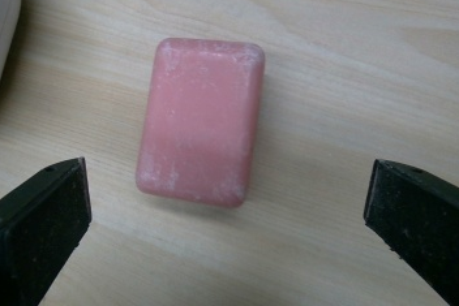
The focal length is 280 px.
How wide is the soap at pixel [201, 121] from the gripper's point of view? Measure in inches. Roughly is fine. 2 in
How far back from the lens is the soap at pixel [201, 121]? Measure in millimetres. 130 mm
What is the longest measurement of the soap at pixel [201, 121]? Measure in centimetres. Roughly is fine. 7 cm
